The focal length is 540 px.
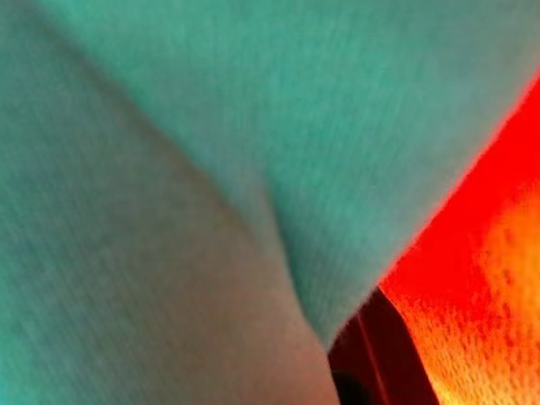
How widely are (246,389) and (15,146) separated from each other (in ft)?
0.110

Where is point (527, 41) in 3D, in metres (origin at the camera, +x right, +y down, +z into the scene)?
(0.027, -0.017, 0.060)

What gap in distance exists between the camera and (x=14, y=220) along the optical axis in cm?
4.7

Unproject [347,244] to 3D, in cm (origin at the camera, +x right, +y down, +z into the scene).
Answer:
(0.9, 0.5, 6.4)

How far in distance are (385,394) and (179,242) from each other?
31 mm

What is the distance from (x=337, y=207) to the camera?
0.205 feet

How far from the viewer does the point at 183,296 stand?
54 mm

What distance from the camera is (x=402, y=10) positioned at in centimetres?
5.6

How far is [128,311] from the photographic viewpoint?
5.1 cm

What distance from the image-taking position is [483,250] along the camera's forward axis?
83mm

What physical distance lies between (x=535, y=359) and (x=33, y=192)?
74 mm

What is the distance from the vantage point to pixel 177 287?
5.4 cm

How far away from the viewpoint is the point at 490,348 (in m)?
0.090

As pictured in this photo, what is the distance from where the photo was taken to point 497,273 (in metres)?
0.083

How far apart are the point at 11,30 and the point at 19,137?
1.1 cm

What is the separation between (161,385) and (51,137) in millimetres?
26

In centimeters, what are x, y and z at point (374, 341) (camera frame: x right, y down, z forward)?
(1.3, 1.7, 7.0)

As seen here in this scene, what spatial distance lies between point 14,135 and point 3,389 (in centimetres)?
2.4
